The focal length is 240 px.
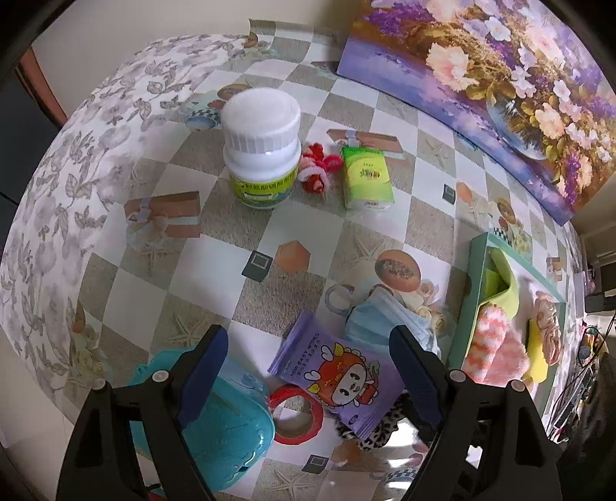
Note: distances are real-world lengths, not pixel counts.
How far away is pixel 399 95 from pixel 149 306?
42.5 cm

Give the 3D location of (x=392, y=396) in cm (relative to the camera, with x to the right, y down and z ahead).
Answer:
(6.5, 10.0, 15.1)

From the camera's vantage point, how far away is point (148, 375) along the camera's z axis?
9.8 centimetres

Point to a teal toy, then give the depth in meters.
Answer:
(227,424), 0.098 meters

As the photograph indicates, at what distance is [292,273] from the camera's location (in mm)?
207

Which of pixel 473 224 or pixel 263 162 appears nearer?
pixel 263 162

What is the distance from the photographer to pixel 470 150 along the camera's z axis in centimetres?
28.2

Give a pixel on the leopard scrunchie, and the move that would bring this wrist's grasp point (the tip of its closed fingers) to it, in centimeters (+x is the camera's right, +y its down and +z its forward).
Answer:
(379, 428), offset (5.9, 9.8, 2.2)

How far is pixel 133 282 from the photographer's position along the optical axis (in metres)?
0.184

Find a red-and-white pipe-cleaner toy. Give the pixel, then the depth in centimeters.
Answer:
(318,170), 20.3 centimeters

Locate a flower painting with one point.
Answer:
(501, 77)

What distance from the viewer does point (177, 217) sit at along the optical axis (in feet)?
0.666

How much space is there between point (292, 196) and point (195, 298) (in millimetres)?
132

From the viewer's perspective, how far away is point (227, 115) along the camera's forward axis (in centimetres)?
11.8

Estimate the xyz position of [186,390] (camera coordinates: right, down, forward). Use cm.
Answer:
(-4.2, 4.4, 6.6)

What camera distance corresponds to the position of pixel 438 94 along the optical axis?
0.811 feet

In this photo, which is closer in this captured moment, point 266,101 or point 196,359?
point 196,359

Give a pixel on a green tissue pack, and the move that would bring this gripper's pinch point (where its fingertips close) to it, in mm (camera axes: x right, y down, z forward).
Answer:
(366, 177), offset (57, -118, 81)

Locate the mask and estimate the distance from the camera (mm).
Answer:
(385, 320), 187 mm

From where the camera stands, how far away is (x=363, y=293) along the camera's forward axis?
0.696ft

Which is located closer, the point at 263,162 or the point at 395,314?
the point at 263,162

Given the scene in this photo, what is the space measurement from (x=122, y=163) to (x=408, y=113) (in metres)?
0.398

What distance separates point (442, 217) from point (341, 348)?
0.192 m
